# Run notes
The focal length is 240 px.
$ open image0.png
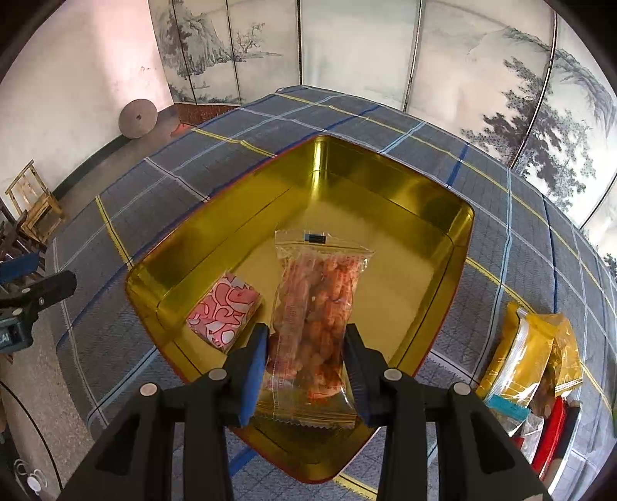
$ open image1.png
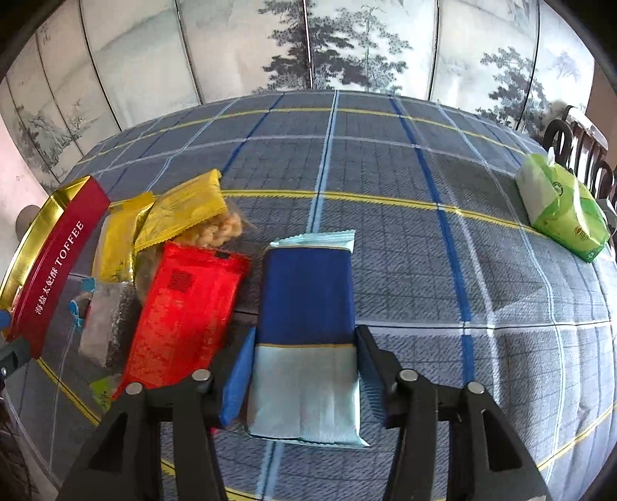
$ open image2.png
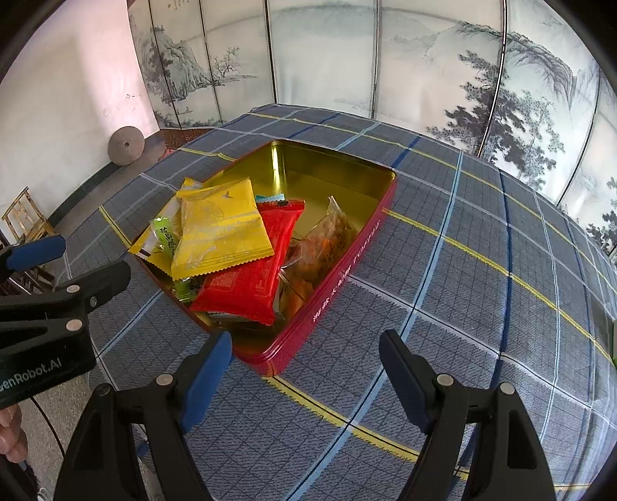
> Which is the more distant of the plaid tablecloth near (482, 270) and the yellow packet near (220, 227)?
The plaid tablecloth.
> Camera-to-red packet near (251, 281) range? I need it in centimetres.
14.7 centimetres.
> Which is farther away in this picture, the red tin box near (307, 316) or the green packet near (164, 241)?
The green packet.
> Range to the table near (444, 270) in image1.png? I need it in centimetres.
14.3 centimetres.
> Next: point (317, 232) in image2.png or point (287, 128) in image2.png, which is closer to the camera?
Point (317, 232) in image2.png.
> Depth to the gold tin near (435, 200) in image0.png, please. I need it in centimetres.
19.1 centimetres.
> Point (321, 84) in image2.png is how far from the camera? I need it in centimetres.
84.4 centimetres.
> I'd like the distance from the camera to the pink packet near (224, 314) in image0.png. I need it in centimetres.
14.2 centimetres.
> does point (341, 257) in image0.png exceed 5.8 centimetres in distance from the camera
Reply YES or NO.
YES.
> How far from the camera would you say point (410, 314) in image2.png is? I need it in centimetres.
18.6 centimetres.
